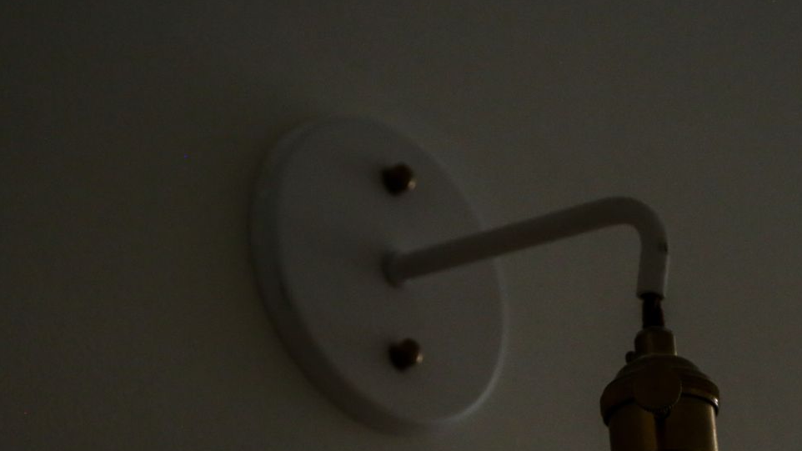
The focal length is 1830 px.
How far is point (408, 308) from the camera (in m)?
0.823
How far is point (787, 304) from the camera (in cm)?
105.5
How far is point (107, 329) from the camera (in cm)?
71.4
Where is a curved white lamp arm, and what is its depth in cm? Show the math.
Location: (545, 234)
Endpoints: (385, 257), (667, 234)
Span in pixels = √((667 - 385)² + (257 - 234)²) = 283 px
Actual span ≈ 11.5 cm
Distance from the camera = focal length · actual span / span in pixels = 1830 · 11.5 / 283 = 74.4 cm
